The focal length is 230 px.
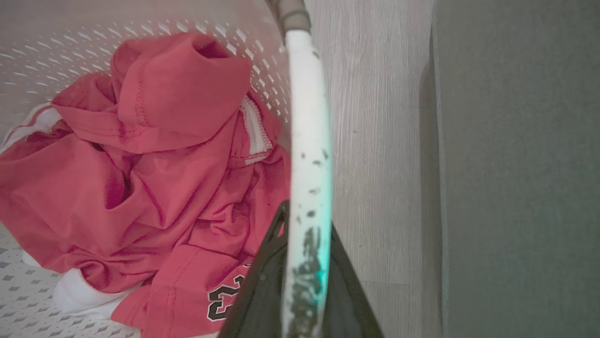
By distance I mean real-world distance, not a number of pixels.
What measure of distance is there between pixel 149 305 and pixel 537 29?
329mm

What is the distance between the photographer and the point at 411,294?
14.43 inches

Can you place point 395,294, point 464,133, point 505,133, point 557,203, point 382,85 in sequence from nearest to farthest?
1. point 557,203
2. point 505,133
3. point 464,133
4. point 395,294
5. point 382,85

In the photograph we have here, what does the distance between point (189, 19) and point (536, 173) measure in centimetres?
24.6

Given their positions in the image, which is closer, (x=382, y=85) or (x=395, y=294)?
(x=395, y=294)

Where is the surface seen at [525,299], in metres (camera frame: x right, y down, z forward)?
(0.161, 0.094, 0.158)

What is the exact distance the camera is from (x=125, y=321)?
5.98 inches

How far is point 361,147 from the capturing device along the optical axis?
16.59 inches

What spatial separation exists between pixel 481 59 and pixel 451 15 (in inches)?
3.56

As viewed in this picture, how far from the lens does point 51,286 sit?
167 millimetres

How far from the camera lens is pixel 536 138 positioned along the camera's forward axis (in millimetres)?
160

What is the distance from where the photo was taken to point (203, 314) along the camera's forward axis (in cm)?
15.1

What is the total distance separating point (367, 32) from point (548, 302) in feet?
1.590

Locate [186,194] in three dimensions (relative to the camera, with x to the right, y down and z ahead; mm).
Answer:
(-76, 18, 157)

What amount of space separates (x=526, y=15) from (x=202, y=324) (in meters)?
0.322

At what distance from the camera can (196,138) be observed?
0.146m

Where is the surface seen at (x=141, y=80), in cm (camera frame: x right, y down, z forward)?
(-7.8, -4.3, 11.3)

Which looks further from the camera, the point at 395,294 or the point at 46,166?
the point at 395,294

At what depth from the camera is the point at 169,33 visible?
139 mm

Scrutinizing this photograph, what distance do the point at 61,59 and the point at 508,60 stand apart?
34.8 centimetres

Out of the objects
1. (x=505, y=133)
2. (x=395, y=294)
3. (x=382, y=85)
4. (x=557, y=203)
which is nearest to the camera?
(x=557, y=203)

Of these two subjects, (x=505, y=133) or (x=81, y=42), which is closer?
(x=81, y=42)

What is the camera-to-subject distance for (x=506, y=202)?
0.180 m
